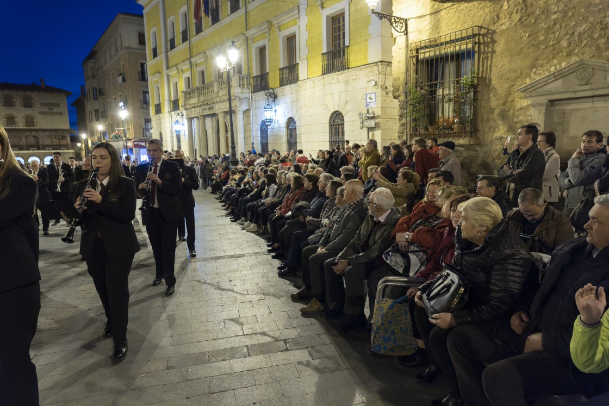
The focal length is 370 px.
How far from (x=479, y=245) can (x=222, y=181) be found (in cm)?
1351

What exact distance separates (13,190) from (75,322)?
106 inches

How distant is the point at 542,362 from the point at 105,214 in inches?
142

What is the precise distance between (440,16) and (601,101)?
14.1 ft

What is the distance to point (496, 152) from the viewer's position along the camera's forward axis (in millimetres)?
8758

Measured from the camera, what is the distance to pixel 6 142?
2461mm

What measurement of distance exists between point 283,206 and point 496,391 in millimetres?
5509

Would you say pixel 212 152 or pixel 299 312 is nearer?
pixel 299 312

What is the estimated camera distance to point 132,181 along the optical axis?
3.64m

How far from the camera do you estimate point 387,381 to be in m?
3.14

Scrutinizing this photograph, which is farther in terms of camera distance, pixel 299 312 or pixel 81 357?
pixel 299 312

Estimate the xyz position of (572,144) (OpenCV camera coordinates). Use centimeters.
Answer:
(535, -117, 746)

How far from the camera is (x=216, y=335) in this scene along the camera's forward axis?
401 centimetres

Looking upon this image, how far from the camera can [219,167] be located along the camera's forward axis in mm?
17203

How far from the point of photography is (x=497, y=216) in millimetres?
2738

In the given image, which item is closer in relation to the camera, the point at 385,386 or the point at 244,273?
the point at 385,386

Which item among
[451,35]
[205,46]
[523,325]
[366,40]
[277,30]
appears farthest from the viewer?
[205,46]

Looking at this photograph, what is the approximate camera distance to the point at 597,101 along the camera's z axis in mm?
6965

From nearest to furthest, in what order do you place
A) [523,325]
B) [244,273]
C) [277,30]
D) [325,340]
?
1. [523,325]
2. [325,340]
3. [244,273]
4. [277,30]

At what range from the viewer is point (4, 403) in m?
2.43

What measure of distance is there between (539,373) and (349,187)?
3022 millimetres

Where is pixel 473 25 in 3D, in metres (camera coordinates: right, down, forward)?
(3.95, -4.13, 8.70)

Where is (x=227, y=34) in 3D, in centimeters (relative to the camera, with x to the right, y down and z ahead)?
(-440, -964, 2134)
